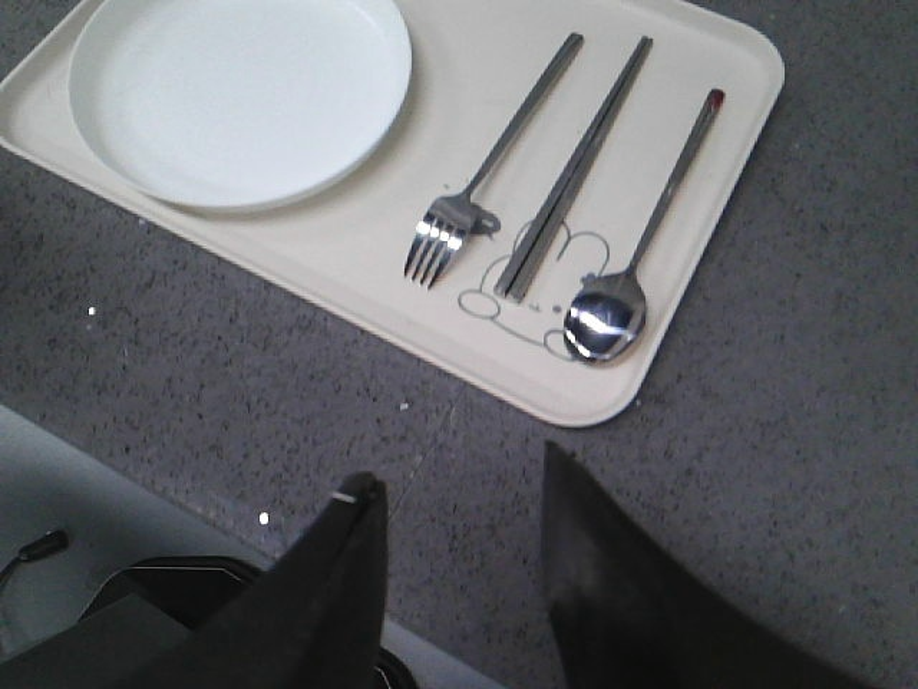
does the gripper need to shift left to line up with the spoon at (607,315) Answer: nope
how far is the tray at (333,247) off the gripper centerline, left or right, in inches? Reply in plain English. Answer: Laterally, the tray at (333,247) lies away from the gripper tips by 2.6 in to the left.
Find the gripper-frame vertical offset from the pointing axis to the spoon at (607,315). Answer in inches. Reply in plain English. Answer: The TCP, moving up or down in the tool frame to center on the spoon at (607,315), needs to go 1.6 in down.
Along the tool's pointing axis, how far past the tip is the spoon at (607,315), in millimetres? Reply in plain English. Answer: Measured along the approach axis, the fingertips are short of the spoon at (607,315) by 219 mm.
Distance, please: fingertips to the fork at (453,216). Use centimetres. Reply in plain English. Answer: Right now, the fork at (453,216) is 26.4 cm from the gripper tips.
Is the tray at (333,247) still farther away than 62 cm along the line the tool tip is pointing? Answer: nope
